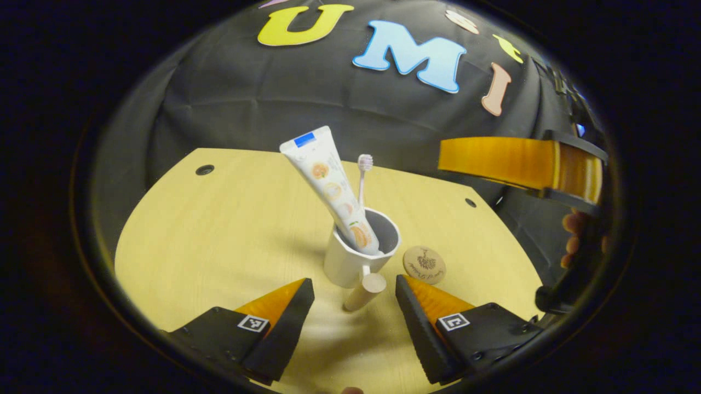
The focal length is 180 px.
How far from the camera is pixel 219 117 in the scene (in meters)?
0.409

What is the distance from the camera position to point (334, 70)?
1.205 feet

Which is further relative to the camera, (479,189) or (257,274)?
(479,189)

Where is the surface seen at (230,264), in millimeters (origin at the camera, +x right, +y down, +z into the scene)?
(-167, 99, 185)

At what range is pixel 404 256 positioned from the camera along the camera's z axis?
273mm

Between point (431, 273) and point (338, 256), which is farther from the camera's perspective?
point (431, 273)

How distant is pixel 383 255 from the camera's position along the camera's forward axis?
15.8 centimetres

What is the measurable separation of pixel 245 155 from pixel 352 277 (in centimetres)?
50.4

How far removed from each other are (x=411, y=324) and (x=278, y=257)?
0.201 m

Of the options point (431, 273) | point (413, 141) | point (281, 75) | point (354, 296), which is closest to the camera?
point (354, 296)

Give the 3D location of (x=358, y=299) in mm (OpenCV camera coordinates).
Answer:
(7, 102, 139)

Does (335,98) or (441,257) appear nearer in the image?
(441,257)

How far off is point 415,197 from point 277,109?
0.506 m

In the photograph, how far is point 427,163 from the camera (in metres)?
0.579

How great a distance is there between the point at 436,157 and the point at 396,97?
0.925 feet

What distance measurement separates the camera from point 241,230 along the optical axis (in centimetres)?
24.3

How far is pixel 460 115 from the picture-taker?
0.456 metres

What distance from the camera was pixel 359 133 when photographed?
19.84 inches

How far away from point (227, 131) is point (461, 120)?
32.53 inches

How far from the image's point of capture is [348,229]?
6.07 inches

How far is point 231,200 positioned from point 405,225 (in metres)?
0.360

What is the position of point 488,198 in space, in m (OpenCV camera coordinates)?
(0.667, -0.019, 0.660)

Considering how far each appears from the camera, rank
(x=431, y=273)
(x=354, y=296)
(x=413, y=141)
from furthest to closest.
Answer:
(x=413, y=141) > (x=431, y=273) > (x=354, y=296)
